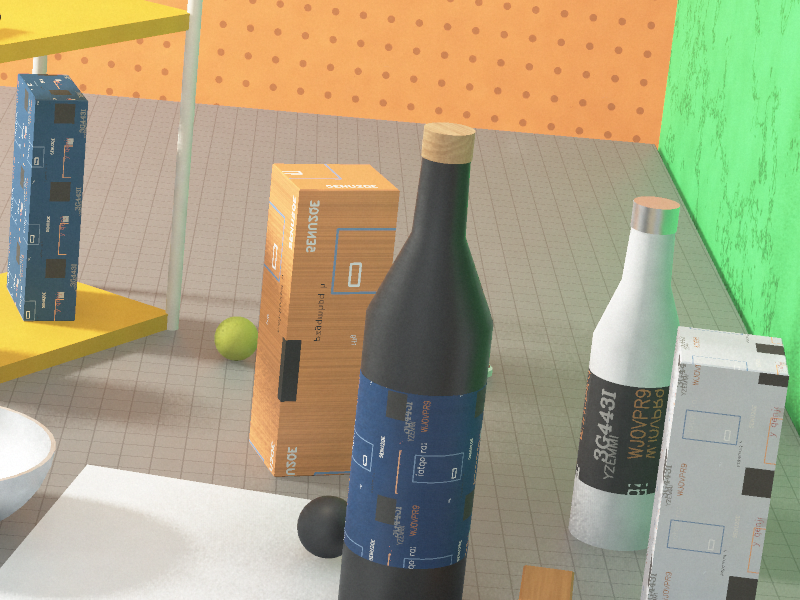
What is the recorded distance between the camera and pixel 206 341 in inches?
78.02

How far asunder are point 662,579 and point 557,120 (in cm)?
243.7

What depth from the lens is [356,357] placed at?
1.713 meters

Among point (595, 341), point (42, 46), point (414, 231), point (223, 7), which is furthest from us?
point (223, 7)

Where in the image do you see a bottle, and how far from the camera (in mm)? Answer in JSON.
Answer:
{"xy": [420, 397], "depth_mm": 1463}

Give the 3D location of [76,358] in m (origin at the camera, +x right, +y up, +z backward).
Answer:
(-0.247, -0.045, -1.913)

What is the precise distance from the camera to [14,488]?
60.82 inches

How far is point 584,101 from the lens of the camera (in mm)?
3809

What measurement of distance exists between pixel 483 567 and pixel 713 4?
40.69 inches

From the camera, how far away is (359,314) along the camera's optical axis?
170.4 centimetres

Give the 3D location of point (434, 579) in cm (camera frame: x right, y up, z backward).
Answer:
(2.1, -16.7, -150.3)

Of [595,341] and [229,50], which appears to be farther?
[229,50]

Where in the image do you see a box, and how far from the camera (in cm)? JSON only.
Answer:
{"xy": [317, 311], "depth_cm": 169.3}

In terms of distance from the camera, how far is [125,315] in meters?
1.982

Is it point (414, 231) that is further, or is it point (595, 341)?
point (595, 341)

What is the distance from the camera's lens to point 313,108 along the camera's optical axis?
12.786ft

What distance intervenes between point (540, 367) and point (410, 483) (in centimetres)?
53.5

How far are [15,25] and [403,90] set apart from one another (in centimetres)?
206.4

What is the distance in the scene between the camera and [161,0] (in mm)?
3897
